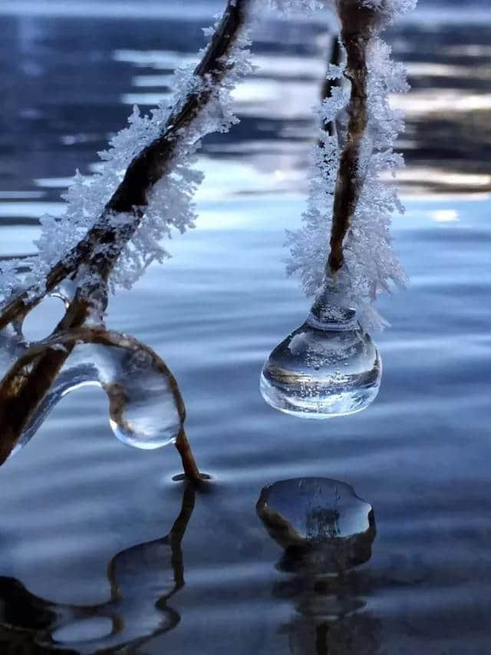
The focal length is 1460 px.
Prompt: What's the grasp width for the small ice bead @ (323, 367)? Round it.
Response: 3 cm

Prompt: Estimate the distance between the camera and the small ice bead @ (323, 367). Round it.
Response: It's 36 cm away.

